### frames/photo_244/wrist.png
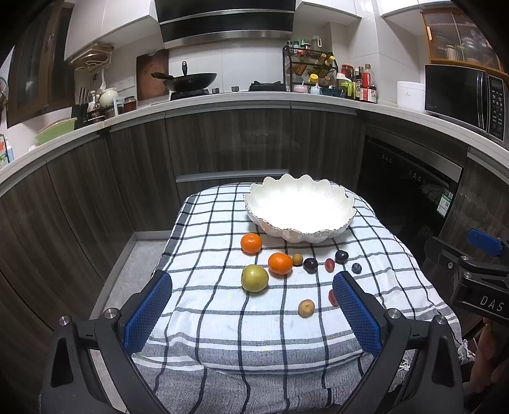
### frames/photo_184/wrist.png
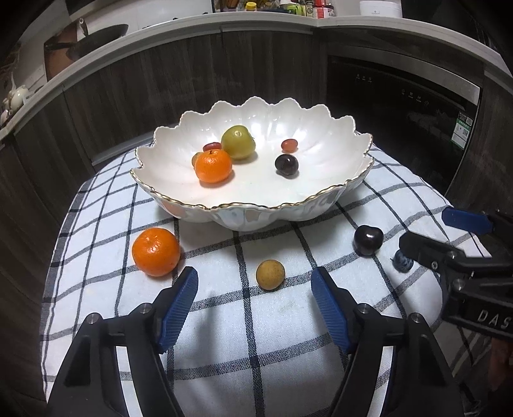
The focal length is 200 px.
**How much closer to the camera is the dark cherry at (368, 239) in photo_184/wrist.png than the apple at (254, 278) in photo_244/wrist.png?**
153 mm.

